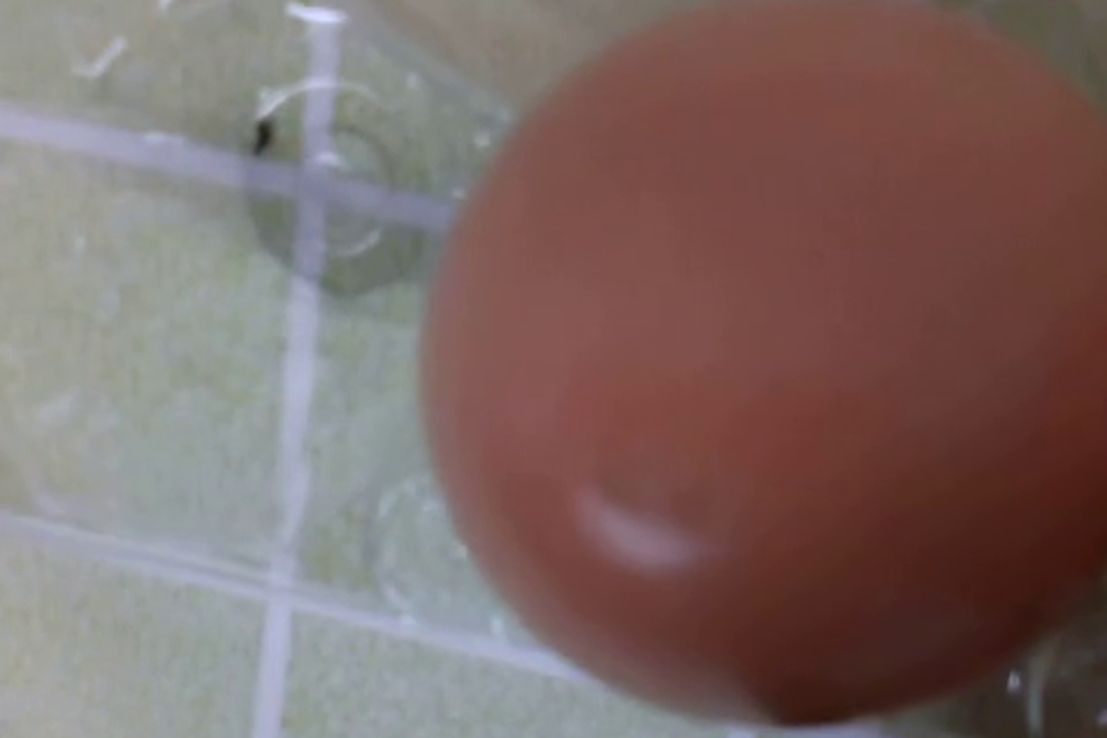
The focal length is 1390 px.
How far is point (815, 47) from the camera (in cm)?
7.6
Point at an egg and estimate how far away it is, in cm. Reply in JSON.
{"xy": [801, 344], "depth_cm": 7.0}
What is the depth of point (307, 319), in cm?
12.6
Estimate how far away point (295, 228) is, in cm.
12.3
